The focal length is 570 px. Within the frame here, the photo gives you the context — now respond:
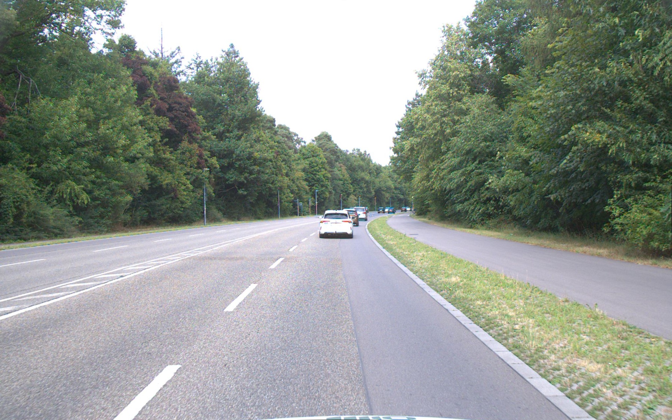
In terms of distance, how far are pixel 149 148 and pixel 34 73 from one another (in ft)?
25.8

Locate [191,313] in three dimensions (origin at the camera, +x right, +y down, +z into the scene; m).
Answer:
(-2.15, 1.46, 8.10)

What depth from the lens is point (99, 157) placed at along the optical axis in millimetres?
35279

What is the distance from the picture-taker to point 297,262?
1567 cm

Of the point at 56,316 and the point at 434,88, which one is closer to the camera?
the point at 56,316

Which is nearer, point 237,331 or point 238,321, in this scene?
point 237,331

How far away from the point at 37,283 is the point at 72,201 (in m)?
23.7

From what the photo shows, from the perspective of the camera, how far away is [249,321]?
7575 mm

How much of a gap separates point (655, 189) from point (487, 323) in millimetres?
10878

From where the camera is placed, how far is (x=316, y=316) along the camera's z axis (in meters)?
7.88

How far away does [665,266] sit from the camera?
43.1 feet

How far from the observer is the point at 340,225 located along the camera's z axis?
28.2m

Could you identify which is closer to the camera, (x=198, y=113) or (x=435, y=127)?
(x=435, y=127)

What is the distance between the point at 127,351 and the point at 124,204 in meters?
33.3

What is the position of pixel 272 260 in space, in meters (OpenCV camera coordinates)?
(-1.99, 1.49, 16.21)

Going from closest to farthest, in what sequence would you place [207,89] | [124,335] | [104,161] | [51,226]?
[124,335] → [51,226] → [104,161] → [207,89]

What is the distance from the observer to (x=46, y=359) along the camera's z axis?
223 inches

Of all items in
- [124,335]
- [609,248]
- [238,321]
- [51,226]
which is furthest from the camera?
[51,226]

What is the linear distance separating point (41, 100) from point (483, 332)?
101 ft

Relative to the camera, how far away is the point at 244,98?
7068cm

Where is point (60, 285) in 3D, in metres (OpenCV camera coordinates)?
(-5.51, 1.47, 11.10)

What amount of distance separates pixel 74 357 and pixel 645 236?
13762 millimetres

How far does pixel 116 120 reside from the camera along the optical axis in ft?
119
